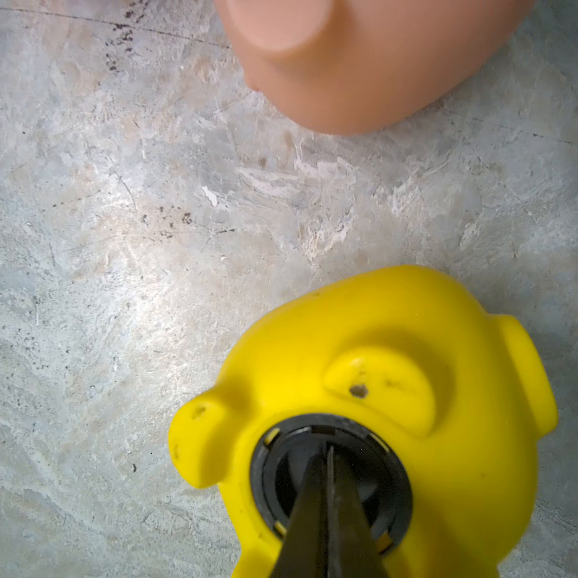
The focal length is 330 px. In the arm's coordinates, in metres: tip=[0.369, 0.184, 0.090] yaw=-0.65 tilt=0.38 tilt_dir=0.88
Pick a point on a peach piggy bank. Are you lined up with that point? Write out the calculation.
Peach piggy bank: at (361, 65)
Going straight down, the gripper lands at: (320, 364)
Gap right in the picture ≈ 0.009 m
Gap up in the picture ≈ 0.111 m
Picture right, in the arm's axes = (cos(yaw), sin(yaw)) = (cos(-0.65), sin(-0.65)) = (0.796, -0.605)
Picture up, in the arm's axes = (-sin(yaw), cos(yaw)) = (0.605, 0.796)
Move = gap right · picture right + gap up · picture up = 0.009 · (0.796, -0.605) + 0.111 · (0.605, 0.796) = (0.074, 0.083) m
New position = tip + move = (0.369, 0.184) + (0.074, 0.083) = (0.443, 0.267) m
Distance to move = √(0.074² + 0.083²) = 0.111 m
Lined up (within 0.02 m)? 0.111 ≥ 0.02, so no
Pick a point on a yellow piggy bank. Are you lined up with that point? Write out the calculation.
Yellow piggy bank: at (376, 325)
Going straight down, the gripper lands at: (320, 364)
Gap right in the picture ≈ 0.015 m
Gap up in the picture ≈ 0.040 m
Picture right, in the arm's axes = (cos(yaw), sin(yaw)) = (cos(-0.65), sin(-0.65)) = (0.796, -0.605)
Picture up, in the arm's axes = (-sin(yaw), cos(yaw)) = (0.605, 0.796)
Move = gap right · picture right + gap up · picture up = 0.015 · (0.796, -0.605) + 0.040 · (0.605, 0.796) = (0.036, 0.023) m
New position = tip + move = (0.369, 0.184) + (0.036, 0.023) = (0.405, 0.207) m
Distance to move = √(0.036² + 0.023²) = 0.043 m
Lined up (within 0.02 m)? 0.043 ≥ 0.02, so no
